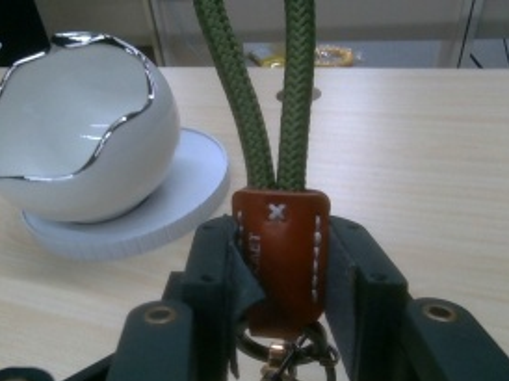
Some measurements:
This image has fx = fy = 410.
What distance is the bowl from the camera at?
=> 31.3 centimeters.
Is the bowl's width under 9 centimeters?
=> No.
